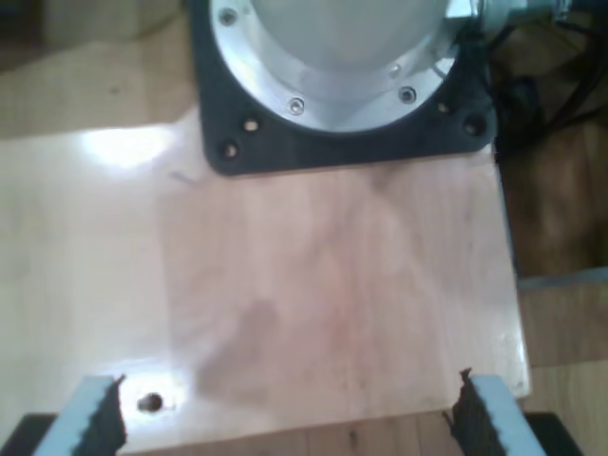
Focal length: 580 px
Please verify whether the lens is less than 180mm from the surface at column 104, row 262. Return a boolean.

false

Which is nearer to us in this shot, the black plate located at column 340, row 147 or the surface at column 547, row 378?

black plate located at column 340, row 147

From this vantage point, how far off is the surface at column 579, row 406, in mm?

1016

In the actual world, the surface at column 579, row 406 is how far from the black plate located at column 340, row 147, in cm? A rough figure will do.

94

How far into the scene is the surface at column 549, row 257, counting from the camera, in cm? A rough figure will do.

106

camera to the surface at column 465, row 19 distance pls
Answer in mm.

211

